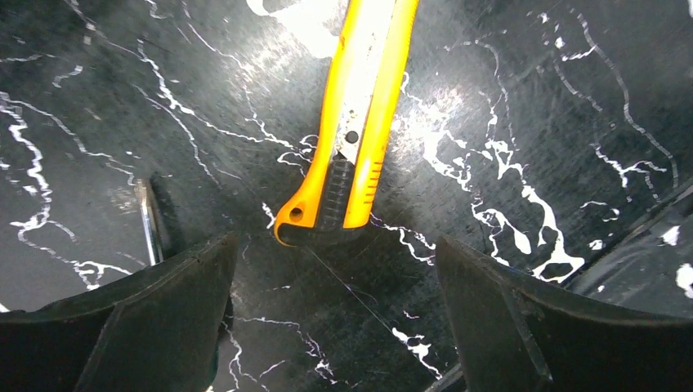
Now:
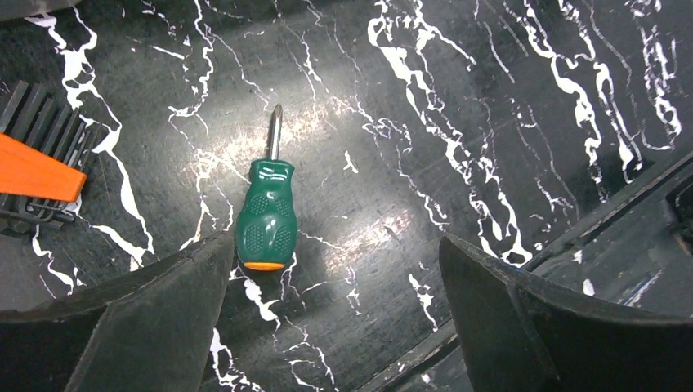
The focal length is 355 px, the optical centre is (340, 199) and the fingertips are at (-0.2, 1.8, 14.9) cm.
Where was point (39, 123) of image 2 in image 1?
out of view
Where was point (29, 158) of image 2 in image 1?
out of view
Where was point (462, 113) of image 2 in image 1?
[444, 77]
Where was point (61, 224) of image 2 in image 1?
out of view
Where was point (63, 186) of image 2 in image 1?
out of view
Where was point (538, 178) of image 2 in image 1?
[599, 142]
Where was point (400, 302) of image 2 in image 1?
[387, 360]
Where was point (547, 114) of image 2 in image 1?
[620, 20]
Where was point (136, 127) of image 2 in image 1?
out of view
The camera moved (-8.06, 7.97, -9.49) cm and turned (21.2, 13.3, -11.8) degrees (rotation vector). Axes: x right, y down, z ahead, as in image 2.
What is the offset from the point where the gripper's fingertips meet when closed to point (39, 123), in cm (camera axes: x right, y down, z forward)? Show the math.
Match in image 1: out of view, so can't triangulate
Estimated depth ≈ 17.7 cm
Right of the camera ≈ -15.3 cm
Down from the camera ≈ -3.8 cm
Offset = (right, down, depth) - fingertips = (-15.3, -3.8, 17.7) - (-0.2, 1.8, 14.9) = (-15.1, -5.6, 2.8) cm
Between the fingers? no
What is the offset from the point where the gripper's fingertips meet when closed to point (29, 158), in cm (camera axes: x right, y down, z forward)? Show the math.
Match in image 1: out of view, so can't triangulate
Estimated depth ≈ 17.1 cm
Right of the camera ≈ -15.3 cm
Down from the camera ≈ -2.0 cm
Offset = (right, down, depth) - fingertips = (-15.3, -2.0, 17.1) - (-0.2, 1.8, 14.9) = (-15.1, -3.8, 2.2) cm
Between the fingers? no
